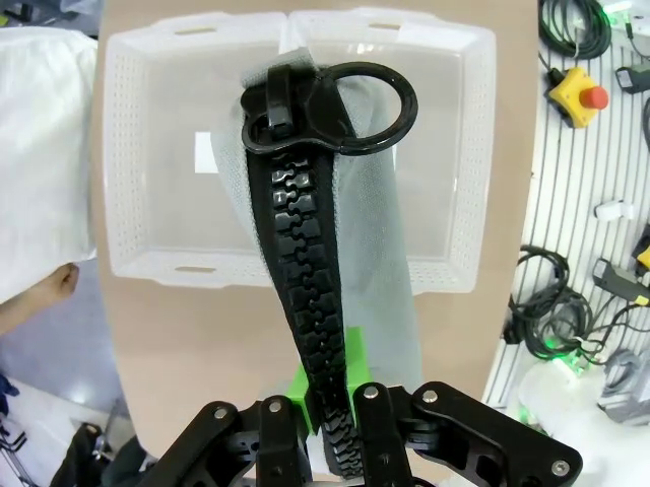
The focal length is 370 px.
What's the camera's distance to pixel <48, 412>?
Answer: around 1.744 m
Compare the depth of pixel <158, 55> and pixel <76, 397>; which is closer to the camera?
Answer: pixel <158, 55>
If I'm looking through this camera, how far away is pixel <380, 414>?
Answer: around 0.094 m
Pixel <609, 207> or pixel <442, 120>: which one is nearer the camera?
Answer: pixel <442, 120>
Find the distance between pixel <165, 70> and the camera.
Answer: around 0.396 m
